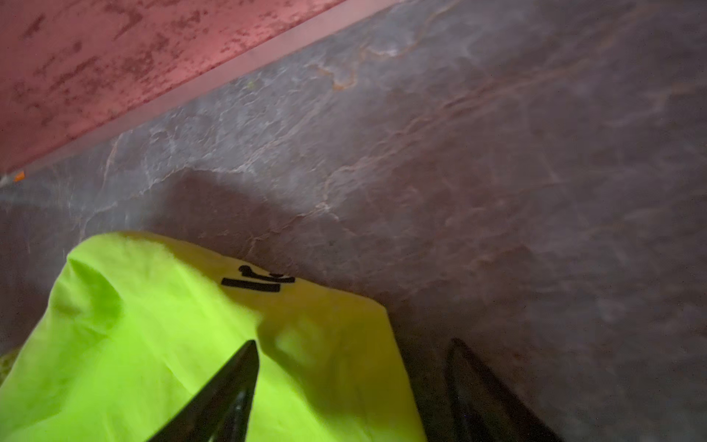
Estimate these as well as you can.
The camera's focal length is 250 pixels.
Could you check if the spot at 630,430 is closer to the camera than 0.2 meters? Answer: Yes.
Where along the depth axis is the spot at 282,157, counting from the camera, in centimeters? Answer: About 14.7 centimeters.
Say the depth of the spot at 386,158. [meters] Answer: Looks like 0.120 meters.
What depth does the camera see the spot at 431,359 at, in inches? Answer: Estimated at 4.0 inches.
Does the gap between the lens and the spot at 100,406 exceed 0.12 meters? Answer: Yes.
